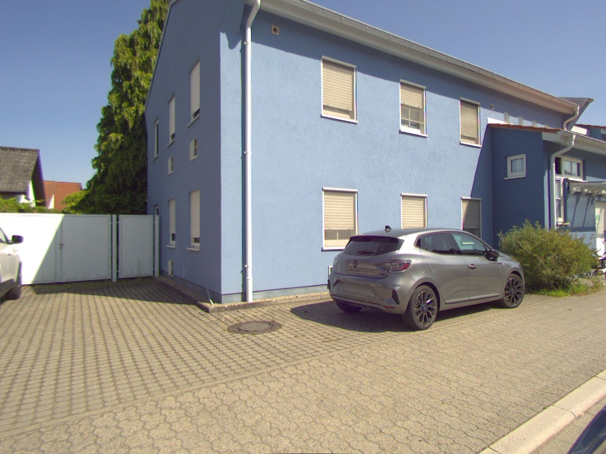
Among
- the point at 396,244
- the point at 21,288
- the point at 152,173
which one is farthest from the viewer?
the point at 152,173

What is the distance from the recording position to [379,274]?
5.32 metres

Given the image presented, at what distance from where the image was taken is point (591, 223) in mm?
11252

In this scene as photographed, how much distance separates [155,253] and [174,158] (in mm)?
3119

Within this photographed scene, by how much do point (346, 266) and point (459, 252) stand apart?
183 cm

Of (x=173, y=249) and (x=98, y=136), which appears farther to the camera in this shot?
(x=98, y=136)

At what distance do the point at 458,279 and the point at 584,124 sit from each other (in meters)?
16.6

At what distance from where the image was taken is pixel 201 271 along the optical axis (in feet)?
26.1

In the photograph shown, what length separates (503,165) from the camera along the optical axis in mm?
11008

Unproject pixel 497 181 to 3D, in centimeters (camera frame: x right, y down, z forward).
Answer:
(584, -133, 1114)

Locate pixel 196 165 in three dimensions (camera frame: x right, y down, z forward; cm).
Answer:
(-234, -130, 828)

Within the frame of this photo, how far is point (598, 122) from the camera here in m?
16.6

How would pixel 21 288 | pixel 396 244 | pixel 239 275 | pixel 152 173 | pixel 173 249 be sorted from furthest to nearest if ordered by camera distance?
pixel 152 173, pixel 173 249, pixel 21 288, pixel 239 275, pixel 396 244

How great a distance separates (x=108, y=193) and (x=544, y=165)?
14.7m

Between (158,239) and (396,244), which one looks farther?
(158,239)

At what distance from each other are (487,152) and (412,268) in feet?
25.0

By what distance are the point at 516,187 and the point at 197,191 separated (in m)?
8.79

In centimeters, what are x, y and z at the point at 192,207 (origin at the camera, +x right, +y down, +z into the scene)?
(-257, -43, 885)

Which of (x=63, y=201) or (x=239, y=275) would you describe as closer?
(x=239, y=275)

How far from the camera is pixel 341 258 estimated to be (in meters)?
5.97

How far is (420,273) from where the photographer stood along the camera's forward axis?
523 cm

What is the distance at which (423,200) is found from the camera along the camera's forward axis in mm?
9666

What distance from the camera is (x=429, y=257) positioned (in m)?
5.47
